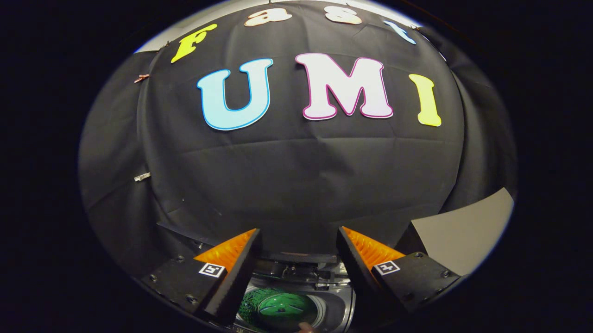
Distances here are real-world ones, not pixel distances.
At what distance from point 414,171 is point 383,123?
0.927ft

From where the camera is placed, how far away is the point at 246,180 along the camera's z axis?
21.50 inches

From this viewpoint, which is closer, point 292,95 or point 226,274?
point 226,274

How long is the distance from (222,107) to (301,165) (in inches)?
15.14

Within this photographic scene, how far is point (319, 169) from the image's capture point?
52.7cm

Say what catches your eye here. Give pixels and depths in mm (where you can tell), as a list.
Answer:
- black cloth wall [296, 175]: 537 mm
- washing machine [333, 296]

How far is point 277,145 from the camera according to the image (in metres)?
0.500

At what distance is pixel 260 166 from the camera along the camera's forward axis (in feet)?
1.729

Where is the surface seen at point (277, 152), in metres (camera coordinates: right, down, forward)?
(-0.077, -0.078, 0.509)

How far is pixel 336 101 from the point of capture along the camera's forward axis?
443 millimetres

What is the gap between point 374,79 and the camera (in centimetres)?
40.0

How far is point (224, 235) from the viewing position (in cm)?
65.8

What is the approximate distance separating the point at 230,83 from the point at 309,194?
0.567 metres

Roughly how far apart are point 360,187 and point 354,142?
197mm

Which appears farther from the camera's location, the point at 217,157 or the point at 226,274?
the point at 217,157

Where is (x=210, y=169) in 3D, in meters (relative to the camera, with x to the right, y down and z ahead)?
(-0.360, -0.015, 0.533)

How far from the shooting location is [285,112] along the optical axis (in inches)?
18.09

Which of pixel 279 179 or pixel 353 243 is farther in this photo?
pixel 279 179
